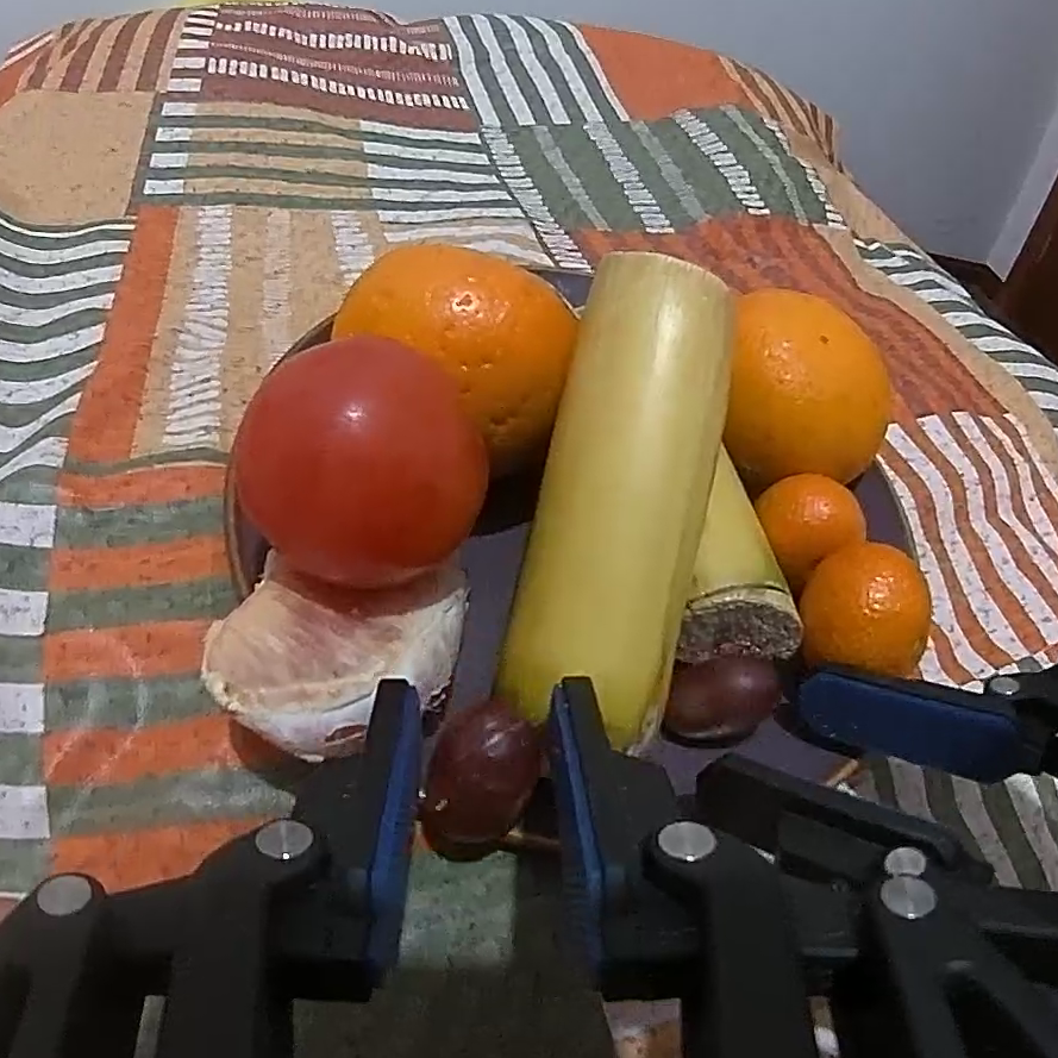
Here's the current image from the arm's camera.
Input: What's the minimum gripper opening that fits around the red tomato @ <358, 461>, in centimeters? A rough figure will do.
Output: 4 cm.
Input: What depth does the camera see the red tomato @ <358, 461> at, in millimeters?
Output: 122 mm.
